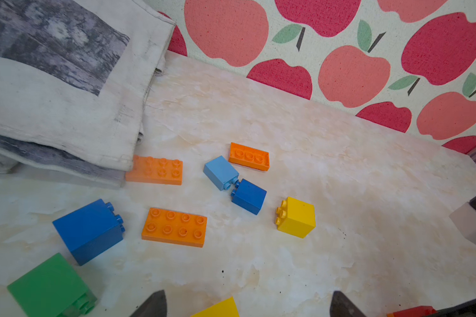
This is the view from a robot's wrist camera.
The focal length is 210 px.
- If this photo were rotated 90 degrees clockwise, would the green brick at x=52, y=293 end up above or below the orange studded plastic brick at x=171, y=226?
- above
- Seen from the camera, does reaching the orange studded plastic brick at x=171, y=226 from its right put the hand between the green brick at x=52, y=293 and the orange studded plastic brick at x=171, y=226?
- no
- Cropping in from just one edge, from which edge, top or bottom, would the green brick at x=52, y=293 survive longer than the orange studded plastic brick at x=171, y=226?
- top
